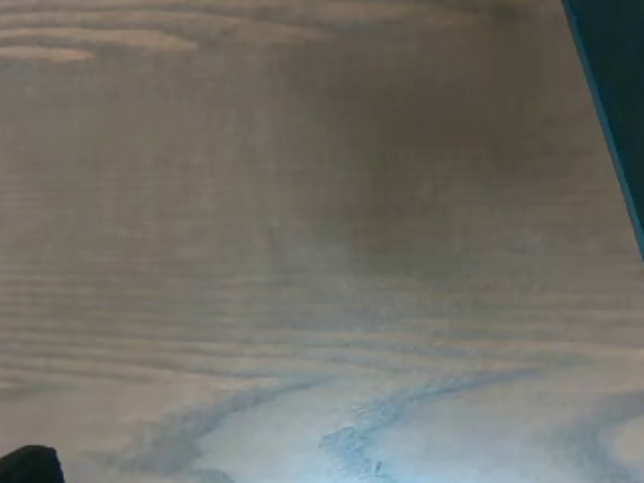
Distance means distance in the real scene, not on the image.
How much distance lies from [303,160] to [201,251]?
71mm

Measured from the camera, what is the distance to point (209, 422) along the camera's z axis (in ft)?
1.071

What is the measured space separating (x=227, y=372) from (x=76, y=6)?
0.734 ft

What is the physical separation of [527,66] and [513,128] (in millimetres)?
34

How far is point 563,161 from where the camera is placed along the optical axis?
0.322 metres

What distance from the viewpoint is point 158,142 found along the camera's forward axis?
0.353 metres

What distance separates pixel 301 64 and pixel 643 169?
18.0 centimetres

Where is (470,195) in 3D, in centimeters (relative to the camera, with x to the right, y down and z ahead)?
(7.5, -2.3, 32.6)

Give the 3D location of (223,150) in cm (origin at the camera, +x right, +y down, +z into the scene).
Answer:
(-5.2, -4.9, 34.7)

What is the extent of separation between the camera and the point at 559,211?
12.53 inches

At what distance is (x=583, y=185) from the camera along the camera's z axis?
1.044ft

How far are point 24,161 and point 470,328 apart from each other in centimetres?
25.6

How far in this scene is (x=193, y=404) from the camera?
1.079ft

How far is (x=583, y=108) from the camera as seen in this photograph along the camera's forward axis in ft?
1.064

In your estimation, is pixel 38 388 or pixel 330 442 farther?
pixel 38 388

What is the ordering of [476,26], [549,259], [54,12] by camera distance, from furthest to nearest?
1. [54,12]
2. [476,26]
3. [549,259]

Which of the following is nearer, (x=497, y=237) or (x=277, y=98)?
(x=497, y=237)

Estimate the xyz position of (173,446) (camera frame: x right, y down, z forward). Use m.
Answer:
(-0.074, 0.103, 0.327)

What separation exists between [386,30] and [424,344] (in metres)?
0.167

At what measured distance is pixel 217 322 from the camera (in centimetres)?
33.4

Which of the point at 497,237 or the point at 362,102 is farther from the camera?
the point at 362,102

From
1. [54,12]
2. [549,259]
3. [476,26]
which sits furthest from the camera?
[54,12]

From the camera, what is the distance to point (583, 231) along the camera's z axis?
1.033ft
